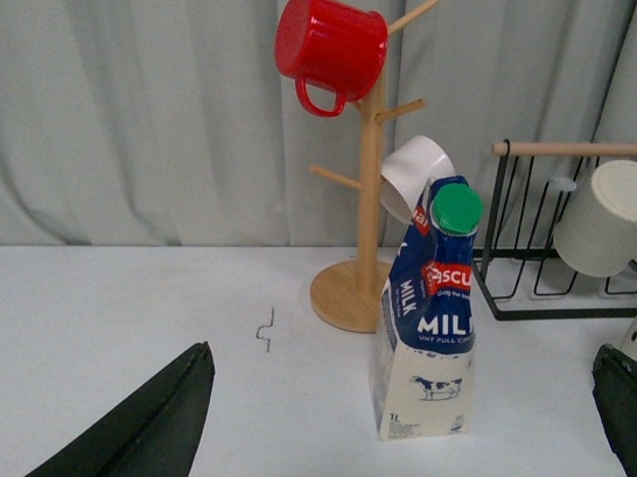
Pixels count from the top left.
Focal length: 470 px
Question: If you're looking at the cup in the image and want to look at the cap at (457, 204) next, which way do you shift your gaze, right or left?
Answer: Right

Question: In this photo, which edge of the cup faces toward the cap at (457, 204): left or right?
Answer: Right

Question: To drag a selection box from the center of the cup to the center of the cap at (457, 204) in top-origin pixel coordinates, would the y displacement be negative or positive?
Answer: Positive

